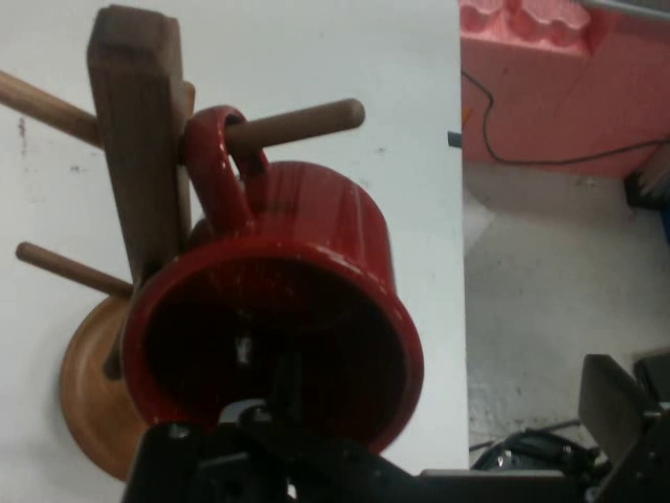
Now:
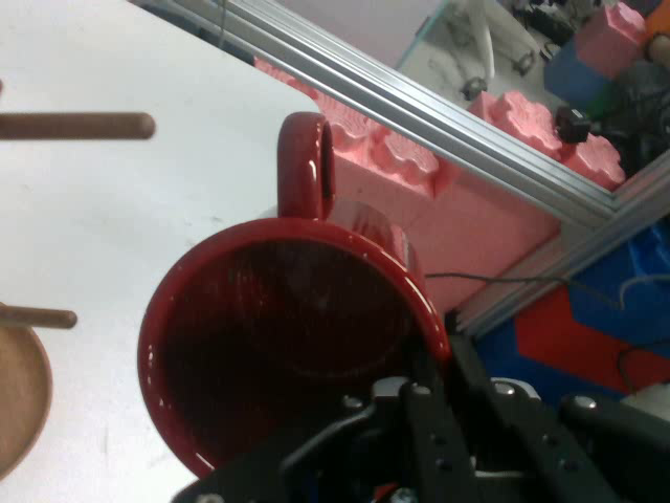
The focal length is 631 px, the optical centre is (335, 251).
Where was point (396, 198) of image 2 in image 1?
[547, 67]
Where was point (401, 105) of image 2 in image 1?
out of view
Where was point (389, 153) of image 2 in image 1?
[531, 19]
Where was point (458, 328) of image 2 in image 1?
[642, 191]
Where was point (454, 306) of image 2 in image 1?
[633, 169]
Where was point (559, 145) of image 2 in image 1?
out of view
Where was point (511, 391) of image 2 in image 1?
on the gripper
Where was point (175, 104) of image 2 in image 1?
[310, 41]
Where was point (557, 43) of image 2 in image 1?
out of view
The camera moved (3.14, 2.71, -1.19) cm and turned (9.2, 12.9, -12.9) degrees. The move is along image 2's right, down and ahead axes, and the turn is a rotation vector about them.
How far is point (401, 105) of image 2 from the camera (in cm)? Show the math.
Same point in image 1: out of view, so can't triangulate
Depth ≈ 95.7 cm
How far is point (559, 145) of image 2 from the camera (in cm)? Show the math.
Same point in image 1: out of view, so can't triangulate
Depth ≈ 111.5 cm
